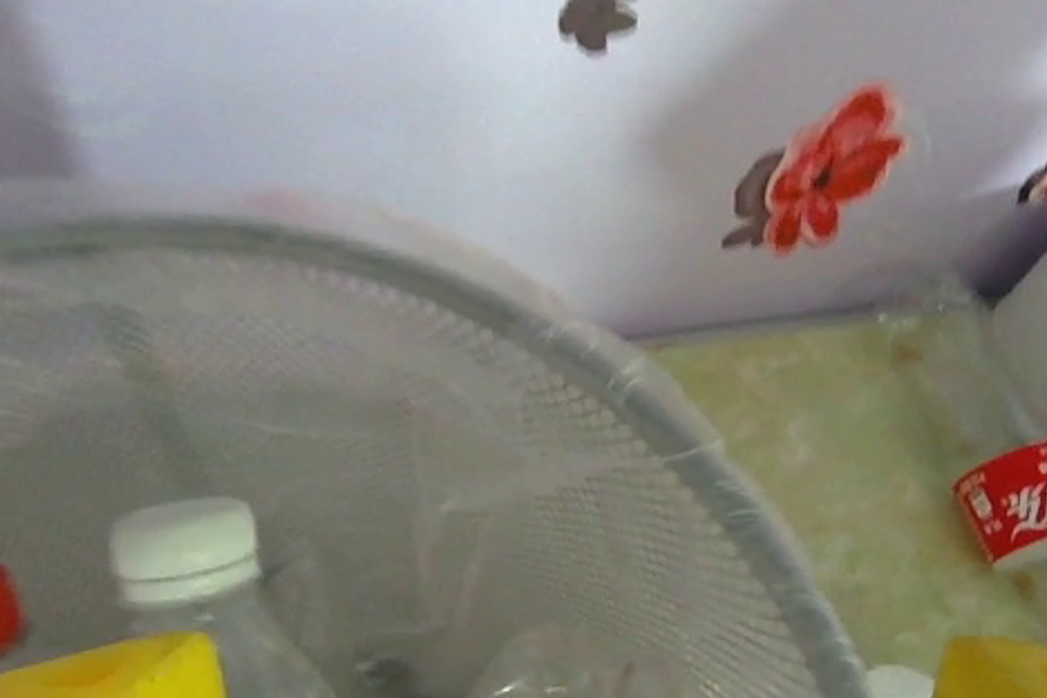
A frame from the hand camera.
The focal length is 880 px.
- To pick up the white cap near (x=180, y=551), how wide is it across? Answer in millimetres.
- 22 millimetres
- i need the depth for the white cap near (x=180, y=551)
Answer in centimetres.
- 20.2 centimetres
